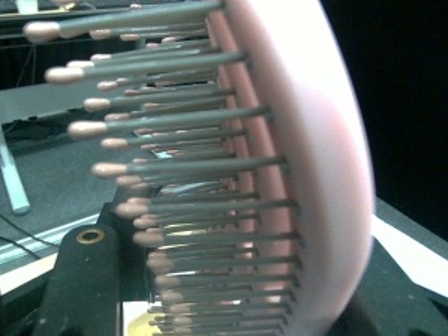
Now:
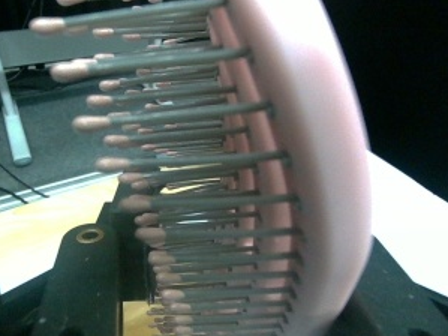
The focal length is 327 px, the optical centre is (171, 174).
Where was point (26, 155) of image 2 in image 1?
[24, 204]
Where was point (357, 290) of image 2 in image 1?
on the gripper
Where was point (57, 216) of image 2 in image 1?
hidden
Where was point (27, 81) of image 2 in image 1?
[22, 132]
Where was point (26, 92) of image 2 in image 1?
[21, 142]
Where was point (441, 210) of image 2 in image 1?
[390, 236]
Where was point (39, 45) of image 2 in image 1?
[34, 100]
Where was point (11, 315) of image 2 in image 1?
on the gripper
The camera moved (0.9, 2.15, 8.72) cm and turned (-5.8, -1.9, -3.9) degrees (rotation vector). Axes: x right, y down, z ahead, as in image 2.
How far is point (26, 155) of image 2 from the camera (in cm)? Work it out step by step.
In image 1: (24, 204)
Lens distortion: small
Corrected for the turn = (24, 204) rotated by (5.8, 1.9, 3.9) degrees = (37, 161)
Parallax in x = 37 - 26 = 11 px
Pixels from centre = 37 - 171 = -134 px
Depth = (focal length * move right - pixels from centre * move ahead) / parallax = (327 * 0.9 - (-134) * 8.72) / 11 = (294.3 - (-1168.48)) / 11 = 1462.78 / 11 = 133.0 cm
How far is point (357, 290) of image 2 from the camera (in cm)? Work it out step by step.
In image 1: it moves with the camera, so can't triangulate
Depth by eye ~ 6.0 cm
